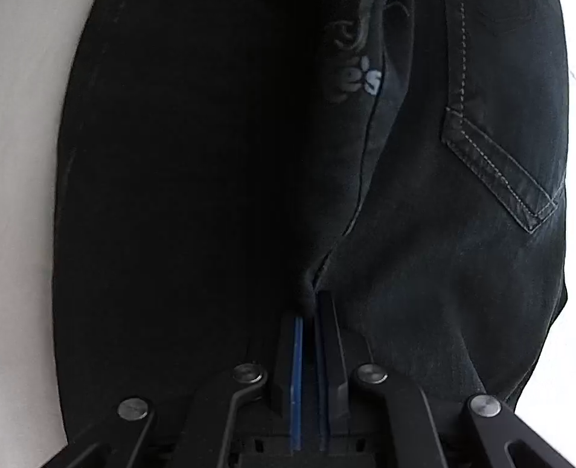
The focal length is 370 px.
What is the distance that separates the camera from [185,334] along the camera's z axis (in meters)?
0.123

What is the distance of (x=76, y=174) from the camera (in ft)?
0.351

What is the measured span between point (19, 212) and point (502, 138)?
0.187 metres

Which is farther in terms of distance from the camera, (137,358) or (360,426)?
(137,358)

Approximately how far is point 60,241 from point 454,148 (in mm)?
148

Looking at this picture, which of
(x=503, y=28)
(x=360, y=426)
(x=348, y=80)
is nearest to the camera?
(x=360, y=426)

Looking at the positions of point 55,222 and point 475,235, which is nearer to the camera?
point 55,222

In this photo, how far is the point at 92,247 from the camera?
0.111 metres

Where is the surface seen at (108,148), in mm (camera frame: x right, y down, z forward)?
(-59, -27, 109)

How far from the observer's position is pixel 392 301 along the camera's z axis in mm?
137

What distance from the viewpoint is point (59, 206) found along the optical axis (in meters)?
0.107

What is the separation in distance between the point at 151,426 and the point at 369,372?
49 mm

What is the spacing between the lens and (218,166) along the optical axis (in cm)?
11.7

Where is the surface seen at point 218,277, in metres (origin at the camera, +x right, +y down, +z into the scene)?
(-0.023, 0.015, 0.122)

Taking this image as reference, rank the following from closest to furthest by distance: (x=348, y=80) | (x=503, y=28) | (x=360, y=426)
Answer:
1. (x=360, y=426)
2. (x=348, y=80)
3. (x=503, y=28)

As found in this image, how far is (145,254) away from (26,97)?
6.9cm

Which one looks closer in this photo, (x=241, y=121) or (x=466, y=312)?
(x=241, y=121)

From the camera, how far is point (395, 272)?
0.136 metres

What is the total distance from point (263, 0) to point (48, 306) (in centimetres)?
13.2

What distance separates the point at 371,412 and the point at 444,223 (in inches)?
3.47

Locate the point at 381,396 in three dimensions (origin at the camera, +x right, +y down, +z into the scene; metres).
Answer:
(0.019, 0.035, 0.071)

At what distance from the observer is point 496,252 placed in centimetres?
14.6

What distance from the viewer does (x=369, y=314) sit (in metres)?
0.135
